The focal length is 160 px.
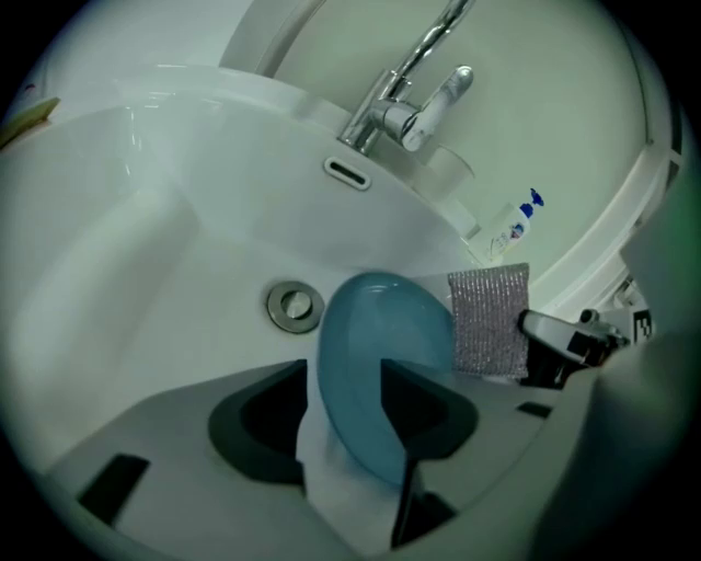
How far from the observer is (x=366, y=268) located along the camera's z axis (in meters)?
0.236

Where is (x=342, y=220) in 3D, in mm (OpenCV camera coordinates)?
(-9, -72, 190)

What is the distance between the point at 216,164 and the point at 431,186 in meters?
0.264

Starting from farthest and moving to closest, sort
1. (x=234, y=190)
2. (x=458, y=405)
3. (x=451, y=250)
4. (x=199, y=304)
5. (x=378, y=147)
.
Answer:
(x=451, y=250) > (x=378, y=147) > (x=234, y=190) > (x=199, y=304) > (x=458, y=405)

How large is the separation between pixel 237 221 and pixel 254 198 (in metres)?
0.036

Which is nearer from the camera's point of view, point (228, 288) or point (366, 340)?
point (228, 288)

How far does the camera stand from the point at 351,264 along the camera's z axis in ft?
0.744

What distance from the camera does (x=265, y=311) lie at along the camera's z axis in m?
0.157

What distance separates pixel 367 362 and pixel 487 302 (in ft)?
0.473

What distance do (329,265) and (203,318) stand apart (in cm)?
15.5

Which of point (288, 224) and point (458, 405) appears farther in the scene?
point (288, 224)

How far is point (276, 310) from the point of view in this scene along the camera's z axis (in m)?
0.162

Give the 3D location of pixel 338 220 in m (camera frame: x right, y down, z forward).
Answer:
(-0.012, -0.072, 0.190)

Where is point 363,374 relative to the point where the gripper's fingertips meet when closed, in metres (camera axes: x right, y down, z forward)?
(0.007, 0.046, 0.052)

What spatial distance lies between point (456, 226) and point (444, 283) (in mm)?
136

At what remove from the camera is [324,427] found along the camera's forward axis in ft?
0.407

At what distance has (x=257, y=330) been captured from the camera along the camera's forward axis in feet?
0.473

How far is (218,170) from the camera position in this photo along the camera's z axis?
0.129 meters

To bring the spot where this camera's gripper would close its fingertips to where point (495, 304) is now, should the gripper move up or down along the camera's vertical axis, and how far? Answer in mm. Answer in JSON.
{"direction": "up", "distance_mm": 29}

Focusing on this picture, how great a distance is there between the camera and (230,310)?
0.456ft

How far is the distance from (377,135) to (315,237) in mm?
149

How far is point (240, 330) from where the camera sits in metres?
0.136

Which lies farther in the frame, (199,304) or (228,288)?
(228,288)

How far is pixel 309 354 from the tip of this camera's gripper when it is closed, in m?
0.071

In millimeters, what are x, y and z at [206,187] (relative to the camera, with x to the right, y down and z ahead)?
(-159, -104, 135)

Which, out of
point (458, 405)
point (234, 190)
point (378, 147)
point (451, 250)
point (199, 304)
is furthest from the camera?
point (451, 250)

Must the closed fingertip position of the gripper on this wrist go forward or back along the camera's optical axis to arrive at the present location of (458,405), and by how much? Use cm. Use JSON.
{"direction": "back", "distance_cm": 7.1}
